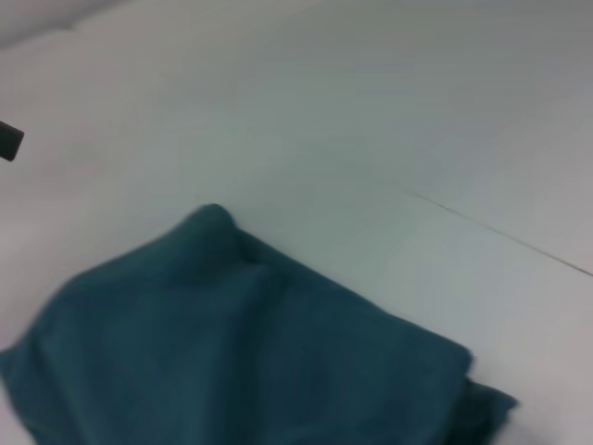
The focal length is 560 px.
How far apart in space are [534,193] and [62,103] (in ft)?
1.58

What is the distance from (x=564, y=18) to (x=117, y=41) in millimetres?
545

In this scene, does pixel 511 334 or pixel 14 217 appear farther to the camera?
pixel 14 217

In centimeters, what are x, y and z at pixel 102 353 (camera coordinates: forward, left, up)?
(36.6, 13.0, -8.4)

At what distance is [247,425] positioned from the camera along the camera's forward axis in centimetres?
32.7

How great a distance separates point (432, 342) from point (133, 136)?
1.180 feet

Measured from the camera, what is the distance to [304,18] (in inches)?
27.79

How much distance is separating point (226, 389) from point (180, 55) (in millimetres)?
463

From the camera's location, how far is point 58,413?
34.4cm

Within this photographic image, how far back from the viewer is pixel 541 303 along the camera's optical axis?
1.250ft

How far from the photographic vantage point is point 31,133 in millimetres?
567

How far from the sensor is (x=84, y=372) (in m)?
0.36

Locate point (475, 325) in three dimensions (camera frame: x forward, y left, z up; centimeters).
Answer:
(37.1, -11.4, -6.7)

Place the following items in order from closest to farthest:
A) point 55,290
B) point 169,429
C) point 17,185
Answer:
1. point 169,429
2. point 55,290
3. point 17,185

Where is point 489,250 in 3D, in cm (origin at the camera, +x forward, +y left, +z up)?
(41.8, -13.9, -2.0)

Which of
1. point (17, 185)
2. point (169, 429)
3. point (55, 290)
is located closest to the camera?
point (169, 429)

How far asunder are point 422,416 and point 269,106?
1.175 ft

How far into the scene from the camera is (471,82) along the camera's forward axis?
1.916 feet

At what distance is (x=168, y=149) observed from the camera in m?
0.54

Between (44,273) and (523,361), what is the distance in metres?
0.34

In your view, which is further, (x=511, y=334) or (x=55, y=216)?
(x=55, y=216)

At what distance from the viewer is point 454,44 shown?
2.102 ft
